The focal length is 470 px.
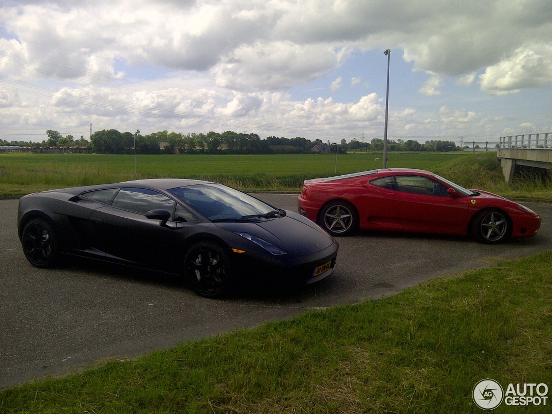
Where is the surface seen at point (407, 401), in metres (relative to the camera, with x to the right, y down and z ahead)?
(0.82, 1.21, 2.95)

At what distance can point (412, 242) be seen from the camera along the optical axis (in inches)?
335

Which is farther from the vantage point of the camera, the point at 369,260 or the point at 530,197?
the point at 530,197

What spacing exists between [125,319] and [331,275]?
276 centimetres

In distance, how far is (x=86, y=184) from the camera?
21.5 metres

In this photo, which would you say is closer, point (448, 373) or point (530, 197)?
point (448, 373)

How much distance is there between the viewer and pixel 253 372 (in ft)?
10.7

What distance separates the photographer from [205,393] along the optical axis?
9.88 ft

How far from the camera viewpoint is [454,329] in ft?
13.3

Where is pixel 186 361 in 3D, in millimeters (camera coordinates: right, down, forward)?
(-653, 1129, 3467)

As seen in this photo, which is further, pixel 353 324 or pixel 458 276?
pixel 458 276

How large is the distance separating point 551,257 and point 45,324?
21.6 ft

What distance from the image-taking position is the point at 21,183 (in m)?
22.0

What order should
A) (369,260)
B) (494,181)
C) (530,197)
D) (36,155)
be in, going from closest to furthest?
(369,260), (530,197), (494,181), (36,155)

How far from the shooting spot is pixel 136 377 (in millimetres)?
3225

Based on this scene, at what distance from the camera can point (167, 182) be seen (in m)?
6.36

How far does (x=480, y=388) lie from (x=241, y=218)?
3.27 m

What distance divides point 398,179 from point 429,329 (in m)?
5.11

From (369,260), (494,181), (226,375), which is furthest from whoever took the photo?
(494,181)

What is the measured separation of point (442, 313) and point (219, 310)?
2188 mm

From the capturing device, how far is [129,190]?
6.12 metres

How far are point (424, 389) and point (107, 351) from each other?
2.47 meters

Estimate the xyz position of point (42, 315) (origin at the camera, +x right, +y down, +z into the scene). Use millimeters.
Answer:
(-2325, 1075, 4715)
